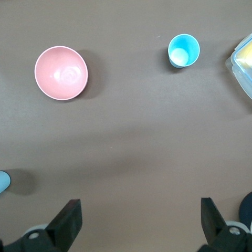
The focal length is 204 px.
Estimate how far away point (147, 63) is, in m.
0.563
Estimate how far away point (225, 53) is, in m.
0.563
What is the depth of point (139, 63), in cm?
56.2
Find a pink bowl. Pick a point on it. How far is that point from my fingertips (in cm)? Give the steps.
Where the fingertips would meet: at (142, 200), depth ≈ 16.4 cm
Pink bowl: at (61, 72), depth ≈ 55.1 cm
Ahead = object depth − fingertip depth = 55.1 − 16.4 = 38.7 cm
Right of the fingertips ≈ -24.7 cm
Down from the fingertips ≈ -20.7 cm
Total distance = √(ahead² + right² + down²) = √(38.7² + (-24.7)² + (-20.7)²) = 50.4 cm
